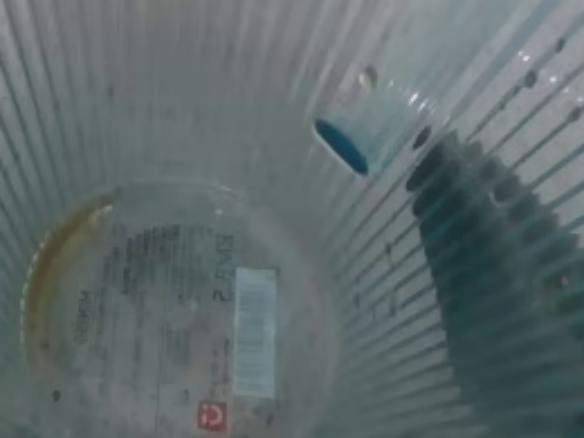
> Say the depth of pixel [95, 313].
about 0.145m
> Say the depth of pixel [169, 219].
about 0.155m
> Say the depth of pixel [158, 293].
about 0.150m
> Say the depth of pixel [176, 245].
about 0.154m
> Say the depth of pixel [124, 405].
about 0.142m
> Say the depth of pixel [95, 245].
about 0.148m
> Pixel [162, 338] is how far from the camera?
about 0.148m
